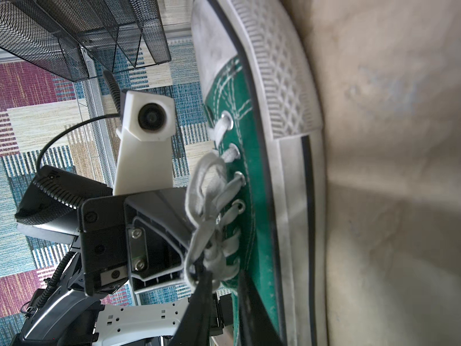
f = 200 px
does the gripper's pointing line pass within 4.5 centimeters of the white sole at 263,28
no
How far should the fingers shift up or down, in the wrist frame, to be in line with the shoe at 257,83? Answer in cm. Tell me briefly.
That's 8.1 centimeters up, gripper frame.
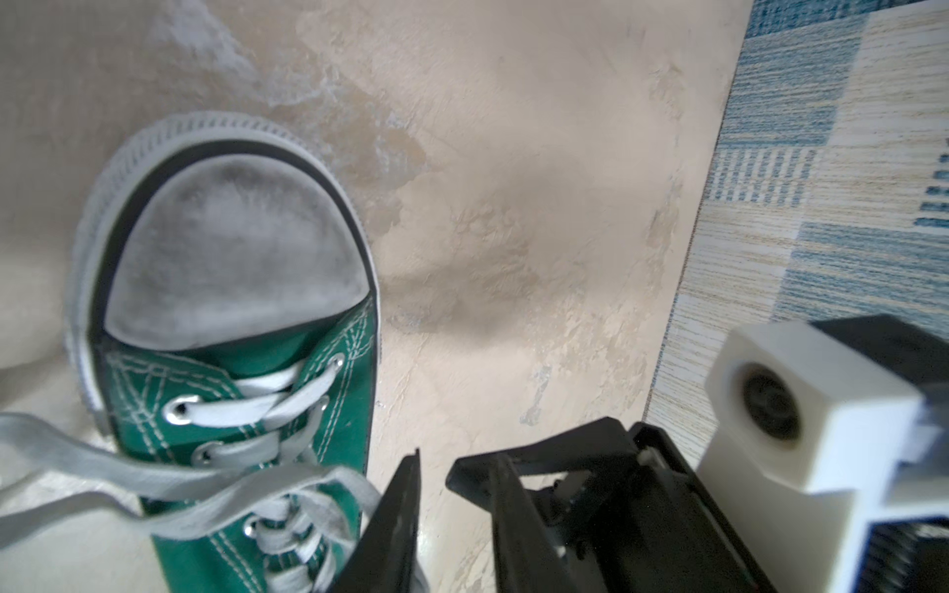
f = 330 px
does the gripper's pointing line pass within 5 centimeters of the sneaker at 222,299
no
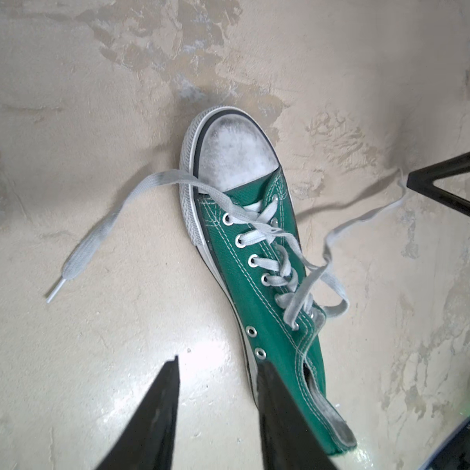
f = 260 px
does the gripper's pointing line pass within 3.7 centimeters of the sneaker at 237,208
yes
